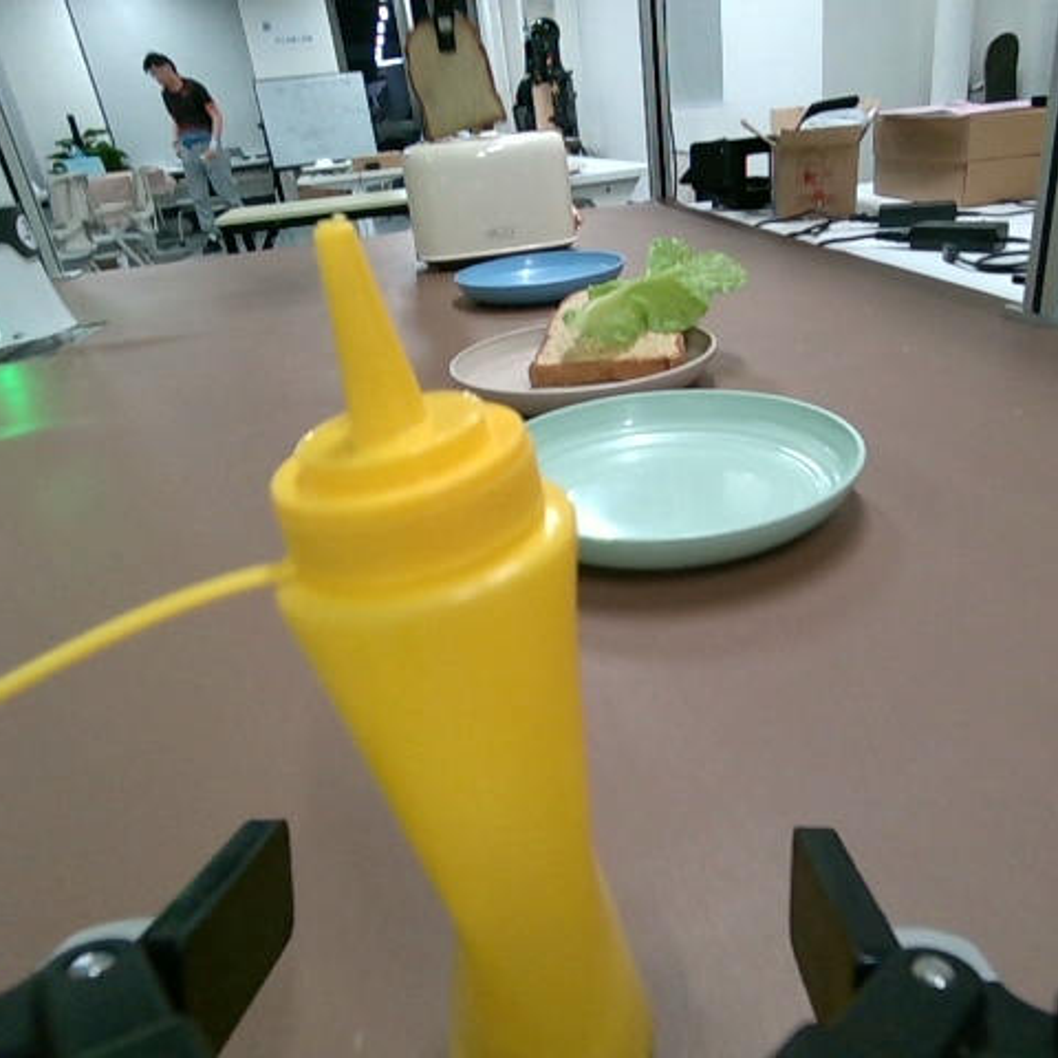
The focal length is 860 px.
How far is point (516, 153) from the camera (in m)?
1.168
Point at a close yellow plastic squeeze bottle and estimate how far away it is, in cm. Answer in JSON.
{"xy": [426, 594], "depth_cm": 10.8}
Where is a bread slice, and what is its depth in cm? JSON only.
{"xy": [563, 362], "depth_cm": 62.4}
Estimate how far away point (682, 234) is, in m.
1.289
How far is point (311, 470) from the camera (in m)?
0.110
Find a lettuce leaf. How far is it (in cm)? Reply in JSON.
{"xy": [679, 285], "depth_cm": 63.6}
